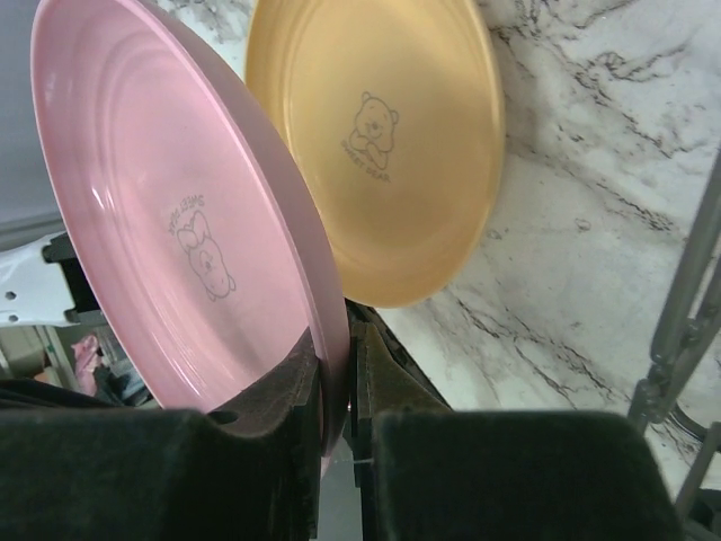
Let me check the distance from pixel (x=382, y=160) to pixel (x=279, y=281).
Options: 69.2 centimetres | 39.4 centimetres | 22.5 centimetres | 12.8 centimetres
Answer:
12.8 centimetres
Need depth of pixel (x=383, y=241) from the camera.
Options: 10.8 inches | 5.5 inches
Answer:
10.8 inches
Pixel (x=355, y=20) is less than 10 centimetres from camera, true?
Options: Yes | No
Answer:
No
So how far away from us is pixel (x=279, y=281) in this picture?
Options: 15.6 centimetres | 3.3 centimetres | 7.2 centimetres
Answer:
15.6 centimetres
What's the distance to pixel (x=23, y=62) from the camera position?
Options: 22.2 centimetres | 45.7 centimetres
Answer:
45.7 centimetres
